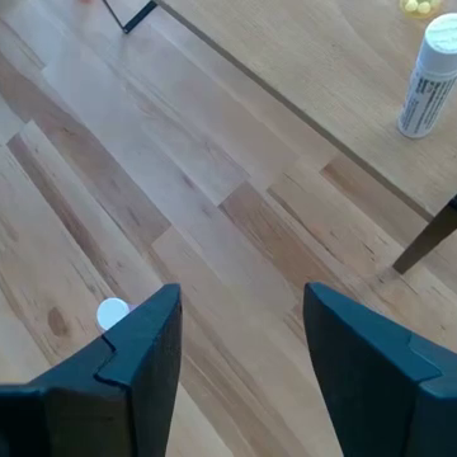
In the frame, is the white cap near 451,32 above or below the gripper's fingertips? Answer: above
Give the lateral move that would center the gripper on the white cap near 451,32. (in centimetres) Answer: right: 8
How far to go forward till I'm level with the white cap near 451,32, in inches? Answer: 3
